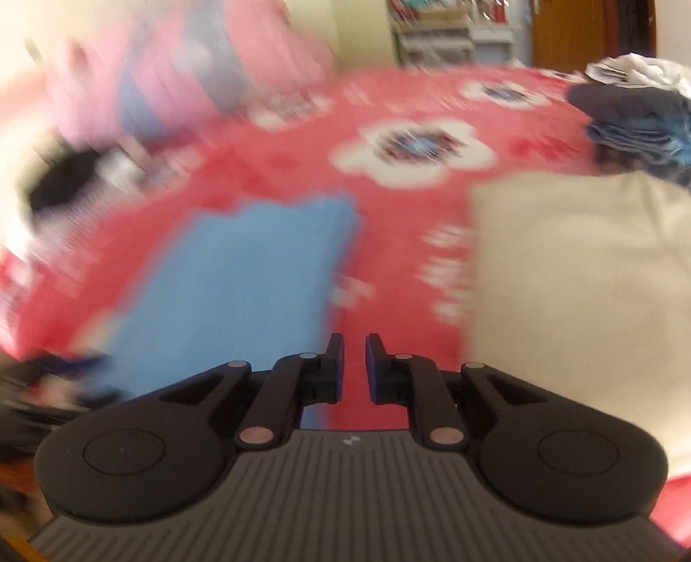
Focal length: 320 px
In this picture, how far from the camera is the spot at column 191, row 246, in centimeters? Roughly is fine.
34
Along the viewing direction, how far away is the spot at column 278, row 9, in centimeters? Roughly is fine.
74
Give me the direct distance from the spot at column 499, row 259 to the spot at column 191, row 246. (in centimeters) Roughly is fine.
31
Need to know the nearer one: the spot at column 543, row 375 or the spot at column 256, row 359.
spot at column 543, row 375
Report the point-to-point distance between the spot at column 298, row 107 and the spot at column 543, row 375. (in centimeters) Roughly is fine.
85
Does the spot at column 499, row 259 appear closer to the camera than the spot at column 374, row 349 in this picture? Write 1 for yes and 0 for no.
0
